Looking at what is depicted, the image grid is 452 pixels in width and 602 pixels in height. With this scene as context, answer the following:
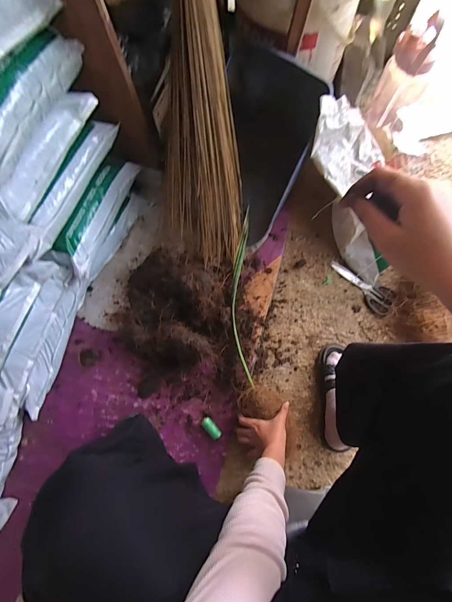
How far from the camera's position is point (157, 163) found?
0.814 m

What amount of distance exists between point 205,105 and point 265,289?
422 mm

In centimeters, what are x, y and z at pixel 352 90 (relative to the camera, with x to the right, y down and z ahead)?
(34.0, -55.8, 83.1)

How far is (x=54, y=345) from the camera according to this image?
730 millimetres

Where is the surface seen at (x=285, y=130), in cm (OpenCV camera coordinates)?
(15.8, -43.7, 81.3)

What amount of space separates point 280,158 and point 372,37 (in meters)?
0.492

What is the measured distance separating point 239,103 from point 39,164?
494 millimetres

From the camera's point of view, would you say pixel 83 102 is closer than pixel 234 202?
Yes

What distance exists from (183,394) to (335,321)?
17.10 inches

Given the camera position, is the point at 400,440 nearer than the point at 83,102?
Yes

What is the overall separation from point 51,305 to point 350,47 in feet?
3.164

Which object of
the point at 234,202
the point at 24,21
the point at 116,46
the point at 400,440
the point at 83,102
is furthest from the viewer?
the point at 234,202

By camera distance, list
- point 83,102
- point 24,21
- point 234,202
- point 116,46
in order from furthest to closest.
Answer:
point 234,202, point 83,102, point 116,46, point 24,21

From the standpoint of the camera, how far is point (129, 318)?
2.459ft

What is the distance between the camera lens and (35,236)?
0.602 meters

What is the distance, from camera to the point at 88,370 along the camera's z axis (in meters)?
0.745

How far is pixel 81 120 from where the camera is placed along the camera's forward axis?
63.3cm

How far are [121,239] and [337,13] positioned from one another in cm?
69.9

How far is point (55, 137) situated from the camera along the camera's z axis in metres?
0.604

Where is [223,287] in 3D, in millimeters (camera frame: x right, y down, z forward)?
(-4, -30, 781)

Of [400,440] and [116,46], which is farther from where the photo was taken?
[116,46]

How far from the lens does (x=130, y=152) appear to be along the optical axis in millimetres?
787

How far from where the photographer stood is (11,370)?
63.8 centimetres
